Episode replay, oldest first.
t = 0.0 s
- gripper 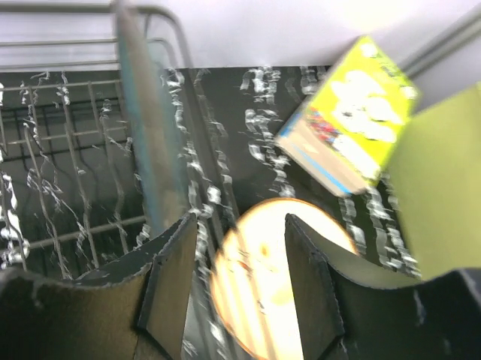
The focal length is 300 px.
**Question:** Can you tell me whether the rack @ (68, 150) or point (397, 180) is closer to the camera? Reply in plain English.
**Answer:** It looks like the rack @ (68, 150) is nearer.

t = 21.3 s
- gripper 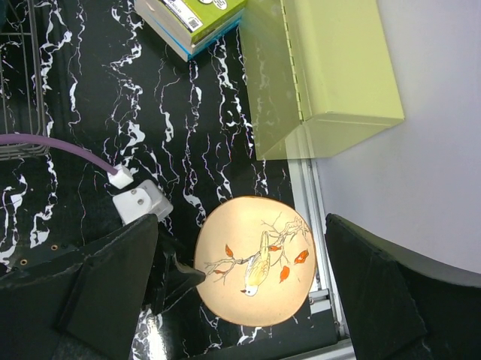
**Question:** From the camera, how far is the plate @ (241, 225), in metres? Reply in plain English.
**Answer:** Estimated at 0.477 metres.

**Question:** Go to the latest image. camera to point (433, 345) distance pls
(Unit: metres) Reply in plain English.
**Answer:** It's about 0.067 metres away.

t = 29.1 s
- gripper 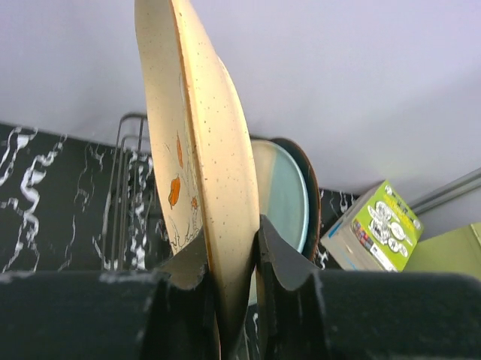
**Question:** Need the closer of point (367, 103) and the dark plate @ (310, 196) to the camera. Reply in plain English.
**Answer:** The dark plate @ (310, 196) is in front.

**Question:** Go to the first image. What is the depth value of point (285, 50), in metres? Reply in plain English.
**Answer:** 0.433 metres from the camera.

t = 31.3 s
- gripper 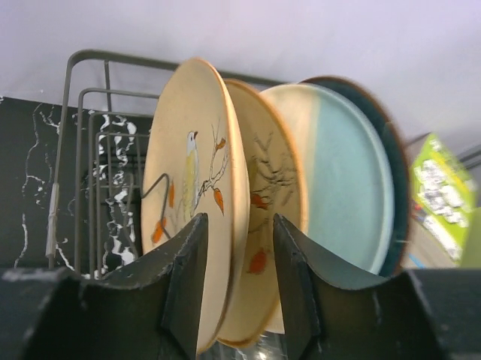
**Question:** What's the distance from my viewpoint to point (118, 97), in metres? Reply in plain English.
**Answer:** About 0.331 metres.

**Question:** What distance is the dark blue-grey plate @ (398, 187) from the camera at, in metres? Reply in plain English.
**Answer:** Looks like 0.182 metres.

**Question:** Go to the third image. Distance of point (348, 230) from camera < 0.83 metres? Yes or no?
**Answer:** yes

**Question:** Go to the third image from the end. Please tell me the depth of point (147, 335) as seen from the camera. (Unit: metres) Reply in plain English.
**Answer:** Close to 0.419 metres.

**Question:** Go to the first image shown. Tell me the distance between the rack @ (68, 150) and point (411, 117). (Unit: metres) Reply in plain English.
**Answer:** Straight line: 0.461 metres.

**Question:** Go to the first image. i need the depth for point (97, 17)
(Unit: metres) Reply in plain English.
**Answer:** It's roughly 0.294 metres from the lens.

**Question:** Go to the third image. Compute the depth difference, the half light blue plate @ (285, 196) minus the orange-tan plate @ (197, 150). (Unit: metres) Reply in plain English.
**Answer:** 0.245 metres more distance.

